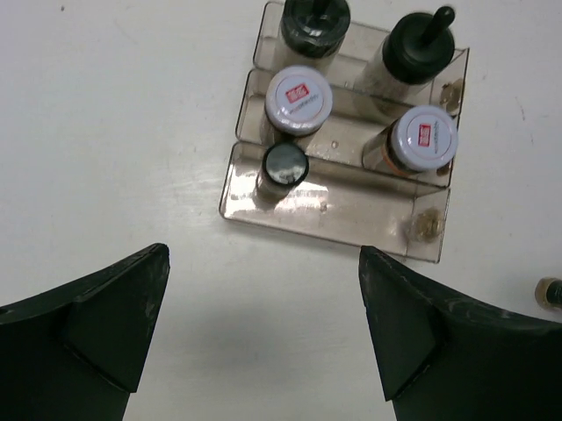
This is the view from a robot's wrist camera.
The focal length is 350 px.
depth of the spot at (381, 305)
Give it in inches. Leave out the unit.
4.6
Could you figure out which of the spot at (25, 217) and the spot at (533, 40) is farther away?
spot at (533, 40)
Can you tell how far the rack located at (352, 210) is from the camera in inches? Leave out the unit.
16.1
What's the range from the camera to the spot at (424, 54) in inches? Leave out the unit.
12.4
